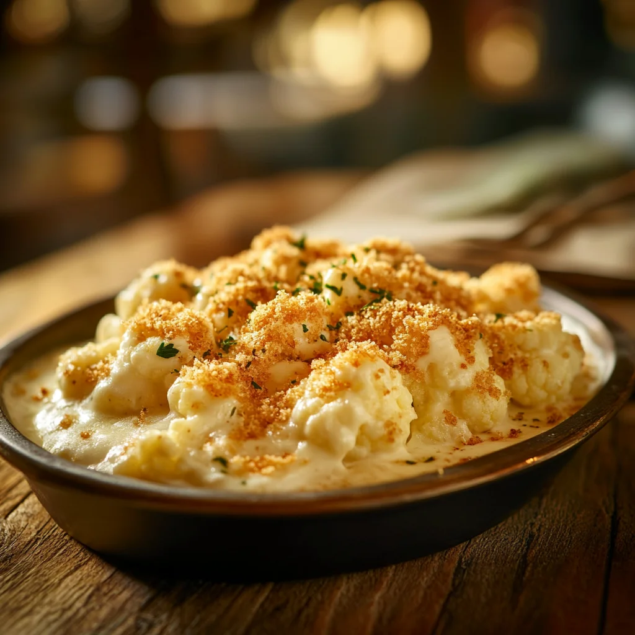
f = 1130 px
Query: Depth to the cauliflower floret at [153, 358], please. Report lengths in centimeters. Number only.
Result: 37.0
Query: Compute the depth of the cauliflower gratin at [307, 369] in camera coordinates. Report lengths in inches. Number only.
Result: 14.5
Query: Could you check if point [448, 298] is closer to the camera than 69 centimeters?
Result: yep
